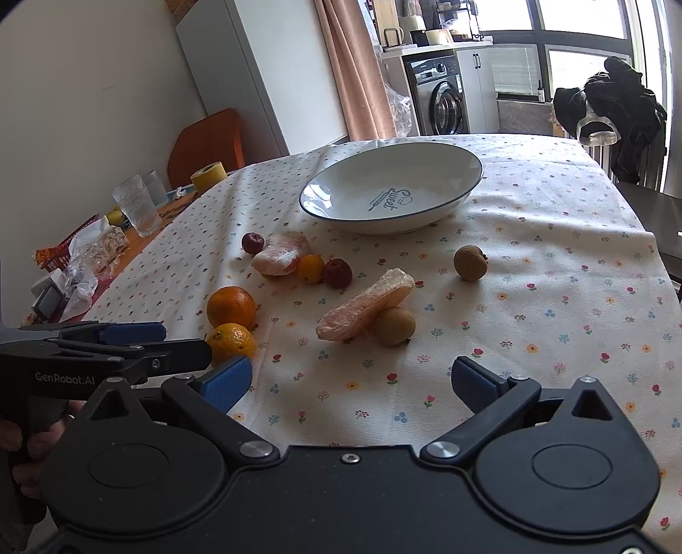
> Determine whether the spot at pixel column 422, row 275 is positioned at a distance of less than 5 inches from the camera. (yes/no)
No
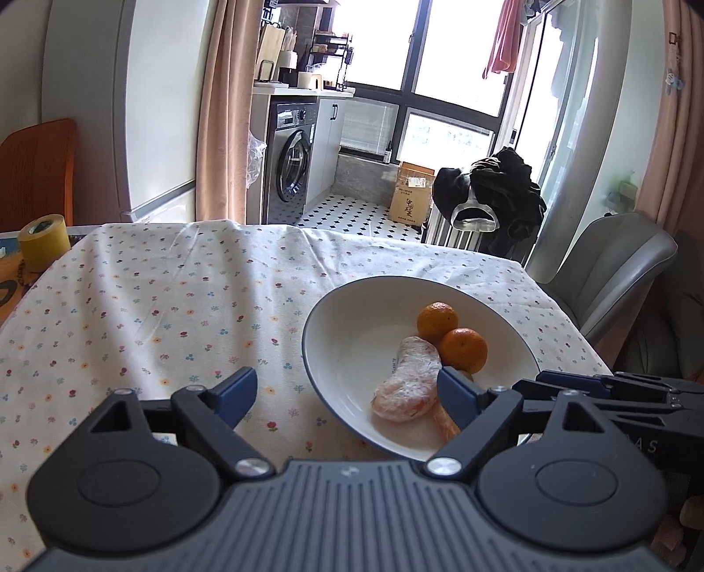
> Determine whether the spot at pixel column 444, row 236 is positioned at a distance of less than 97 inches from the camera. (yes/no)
Yes
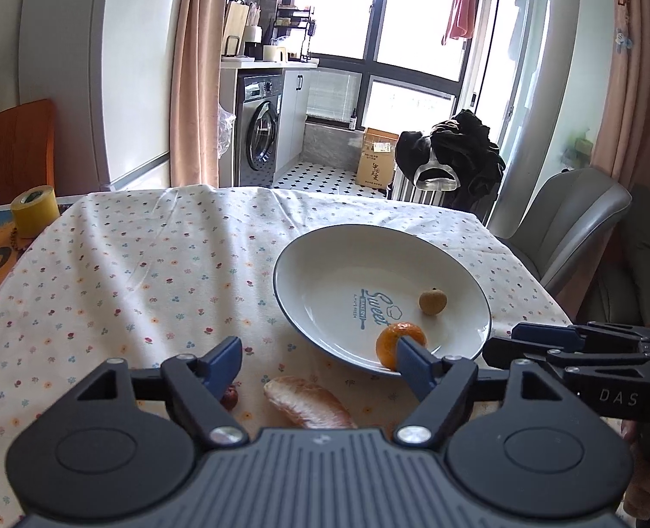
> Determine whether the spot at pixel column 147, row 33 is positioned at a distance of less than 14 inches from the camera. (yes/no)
No
